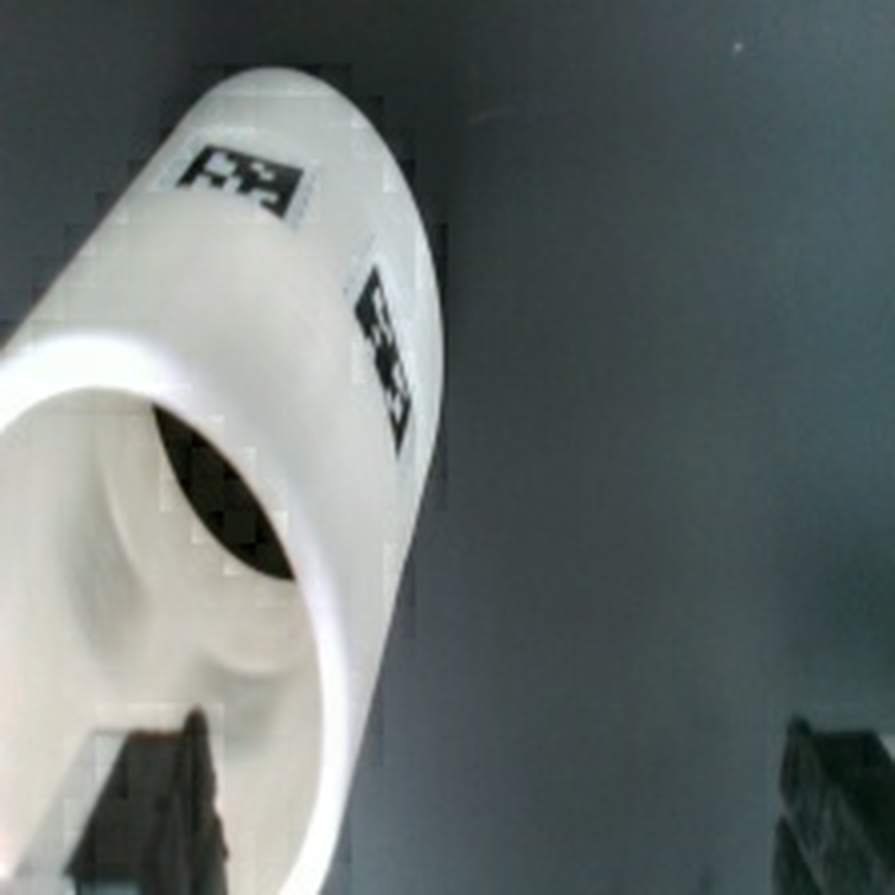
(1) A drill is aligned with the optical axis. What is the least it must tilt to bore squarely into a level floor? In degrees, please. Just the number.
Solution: 19
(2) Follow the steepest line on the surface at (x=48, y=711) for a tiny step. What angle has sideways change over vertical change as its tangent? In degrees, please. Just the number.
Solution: 16
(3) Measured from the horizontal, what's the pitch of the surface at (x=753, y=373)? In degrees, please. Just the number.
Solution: 0
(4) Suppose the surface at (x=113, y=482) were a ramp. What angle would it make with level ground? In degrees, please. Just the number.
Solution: 84
